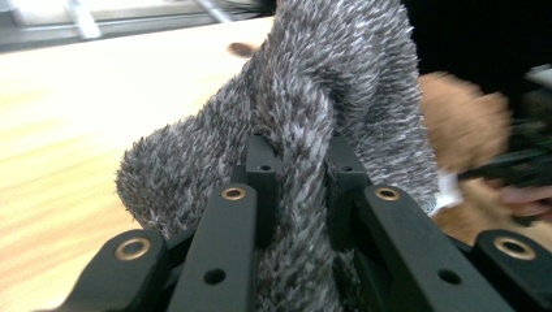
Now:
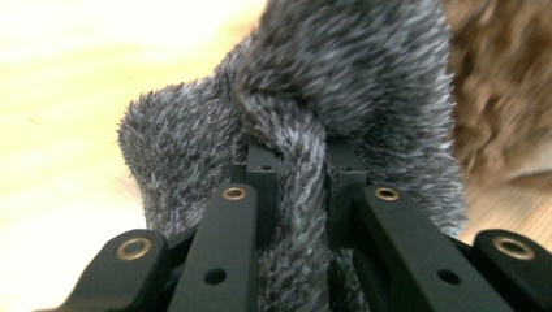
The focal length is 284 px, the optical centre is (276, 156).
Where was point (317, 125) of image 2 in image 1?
moved
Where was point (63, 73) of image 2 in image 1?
out of view
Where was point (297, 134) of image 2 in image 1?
moved
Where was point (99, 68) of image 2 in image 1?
[13, 262]
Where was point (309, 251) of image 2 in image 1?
moved
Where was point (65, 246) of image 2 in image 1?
out of view
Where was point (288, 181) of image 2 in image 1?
moved
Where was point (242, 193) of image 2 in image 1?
on the gripper
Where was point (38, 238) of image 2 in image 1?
out of view
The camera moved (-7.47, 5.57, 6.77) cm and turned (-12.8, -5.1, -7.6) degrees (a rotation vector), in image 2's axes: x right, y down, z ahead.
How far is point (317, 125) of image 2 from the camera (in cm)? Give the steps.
In image 1: it moved, so can't triangulate
Estimated depth ≈ 9.1 cm
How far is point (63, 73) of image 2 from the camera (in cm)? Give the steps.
In image 1: out of view, so can't triangulate
Estimated depth ≈ 15.8 cm
